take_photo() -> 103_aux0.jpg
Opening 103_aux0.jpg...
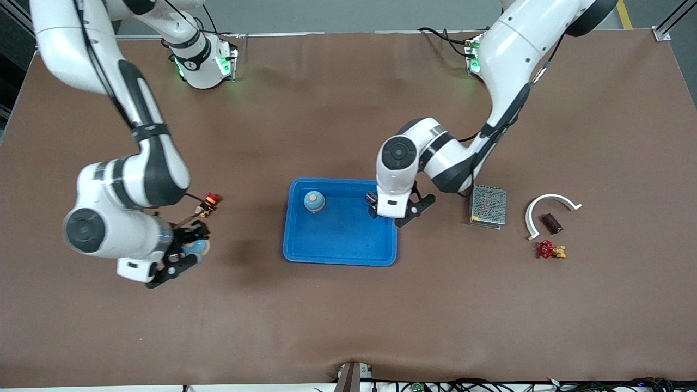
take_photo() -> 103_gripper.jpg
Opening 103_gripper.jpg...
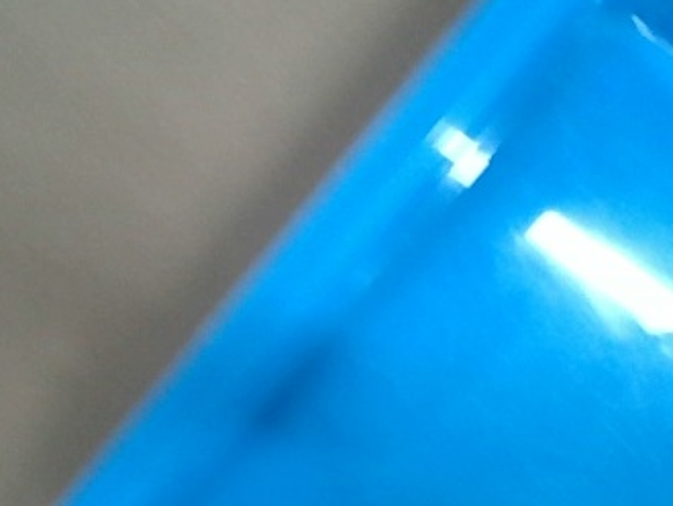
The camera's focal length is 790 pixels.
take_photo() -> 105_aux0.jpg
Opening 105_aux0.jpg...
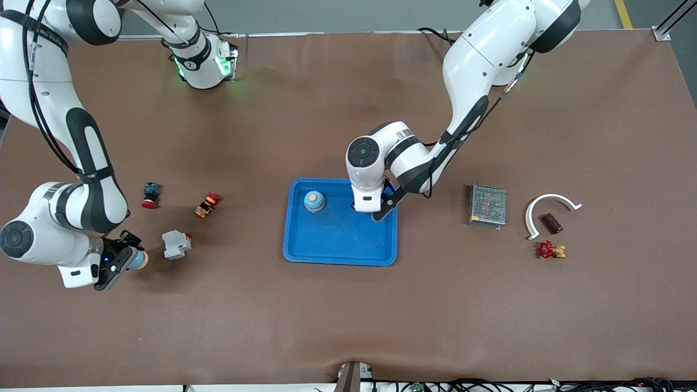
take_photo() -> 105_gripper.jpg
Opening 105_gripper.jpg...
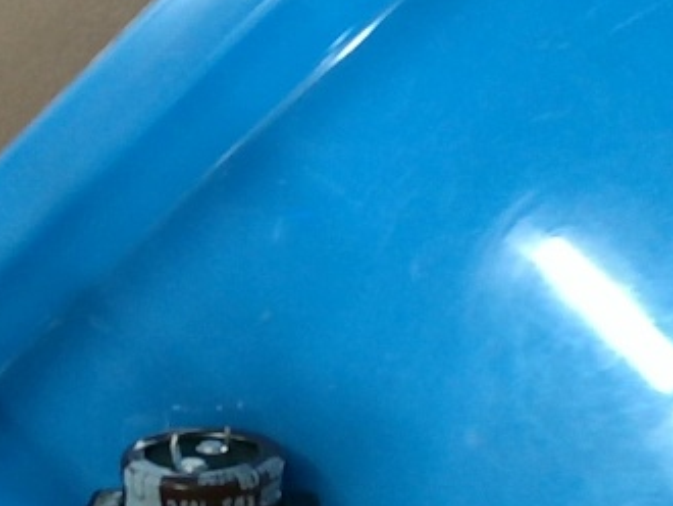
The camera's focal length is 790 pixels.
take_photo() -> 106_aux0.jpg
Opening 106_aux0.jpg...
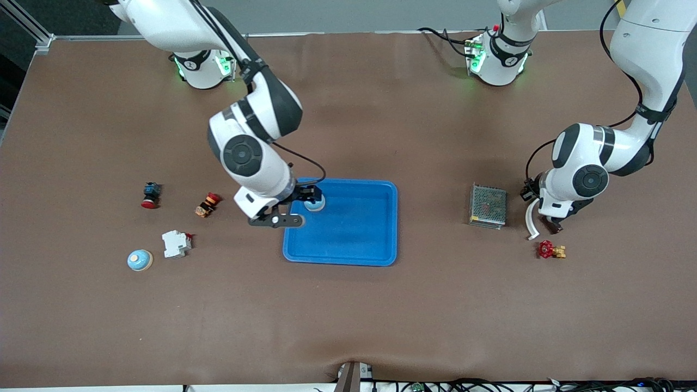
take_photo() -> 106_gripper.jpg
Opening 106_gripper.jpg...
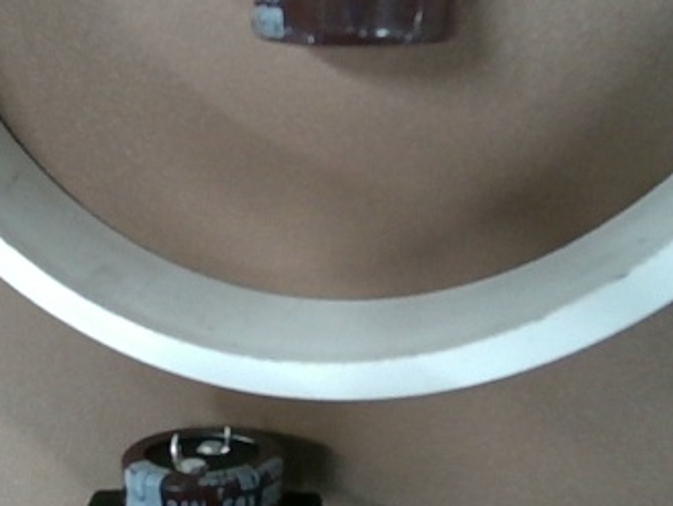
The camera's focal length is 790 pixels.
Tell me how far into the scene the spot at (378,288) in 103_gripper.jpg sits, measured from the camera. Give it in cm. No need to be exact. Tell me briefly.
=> I'd estimate 21 centimeters.
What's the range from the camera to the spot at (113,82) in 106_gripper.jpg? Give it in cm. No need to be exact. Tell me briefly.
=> That's 14 centimeters.
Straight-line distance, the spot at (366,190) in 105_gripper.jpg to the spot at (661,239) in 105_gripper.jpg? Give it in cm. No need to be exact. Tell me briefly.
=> Estimated: 6 centimeters.
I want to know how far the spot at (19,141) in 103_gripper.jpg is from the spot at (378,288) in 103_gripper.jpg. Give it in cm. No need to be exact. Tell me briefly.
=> Estimated: 10 centimeters.
